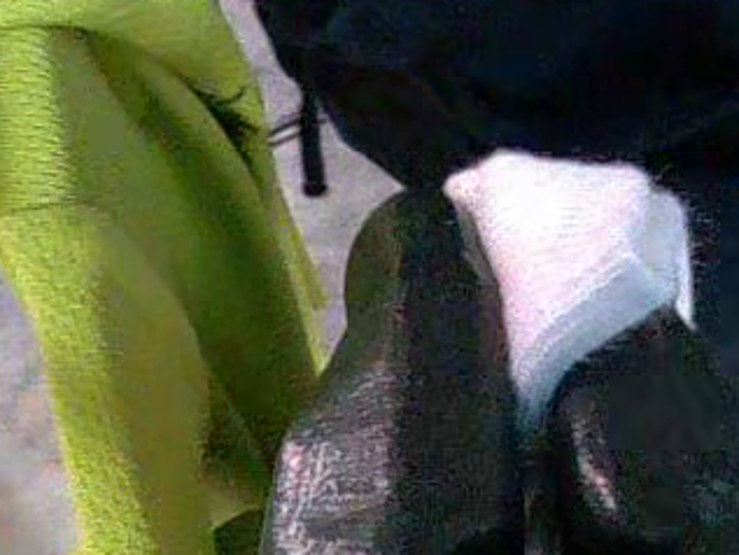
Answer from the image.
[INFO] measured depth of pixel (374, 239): 8.2 centimeters
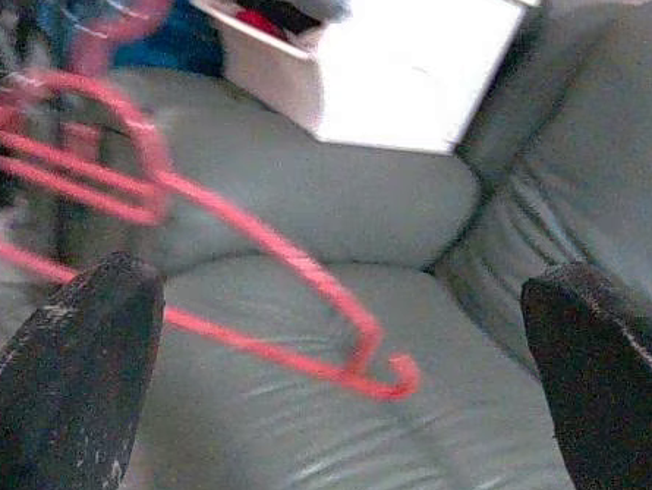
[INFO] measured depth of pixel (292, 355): 63.1 centimeters
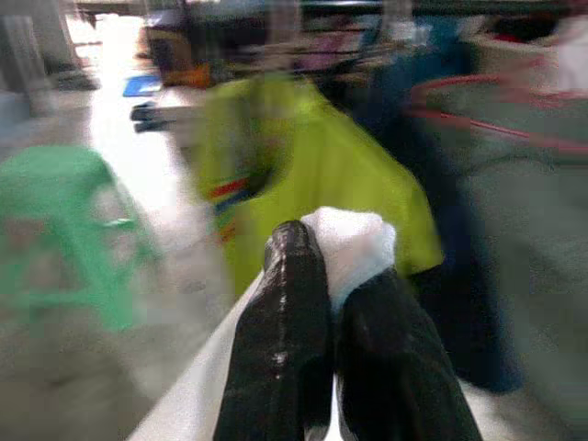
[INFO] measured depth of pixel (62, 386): 84.3 centimeters
